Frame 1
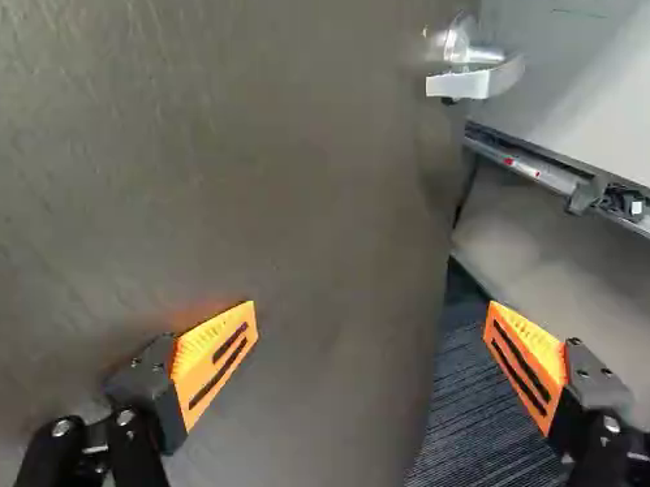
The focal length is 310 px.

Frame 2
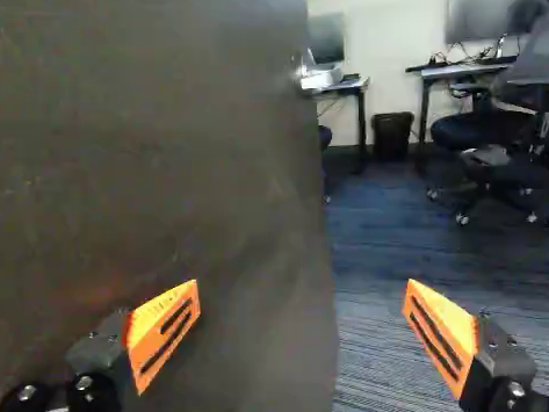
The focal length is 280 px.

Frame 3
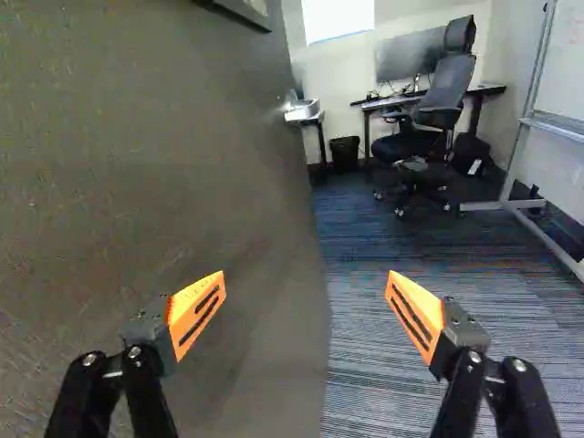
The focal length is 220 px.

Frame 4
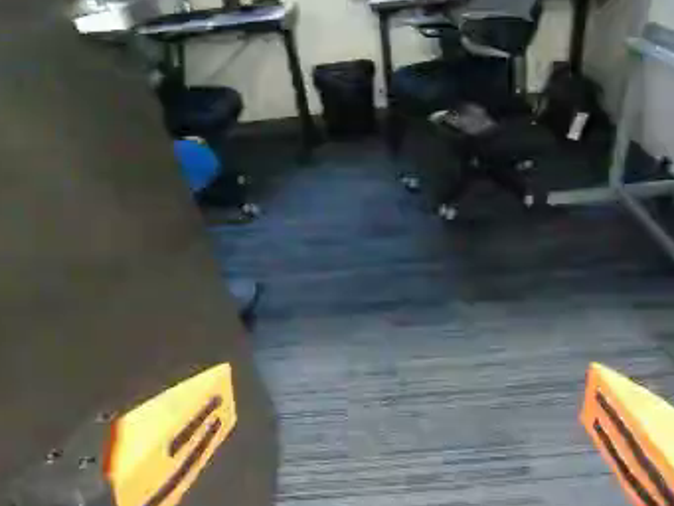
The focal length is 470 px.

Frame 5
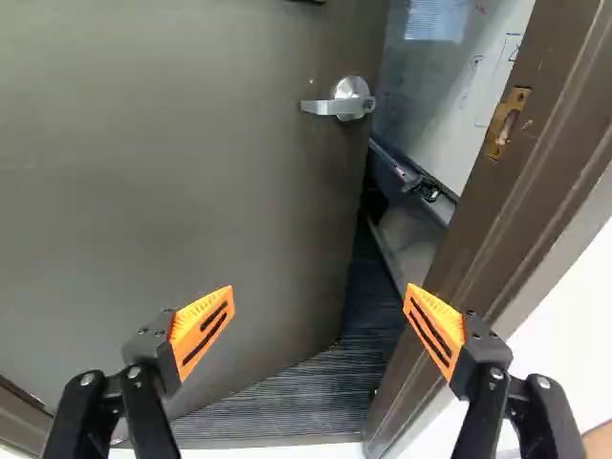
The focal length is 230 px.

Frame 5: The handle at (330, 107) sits 0.43m from the camera.
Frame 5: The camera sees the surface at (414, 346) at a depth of 0.44m.
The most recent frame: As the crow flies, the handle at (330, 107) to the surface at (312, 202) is 0.23m.
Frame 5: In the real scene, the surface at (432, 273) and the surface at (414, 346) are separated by 0.16m, point to point.
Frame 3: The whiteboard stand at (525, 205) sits 1.50m from the camera.
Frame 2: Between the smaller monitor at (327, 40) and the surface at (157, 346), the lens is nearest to the surface at (157, 346).
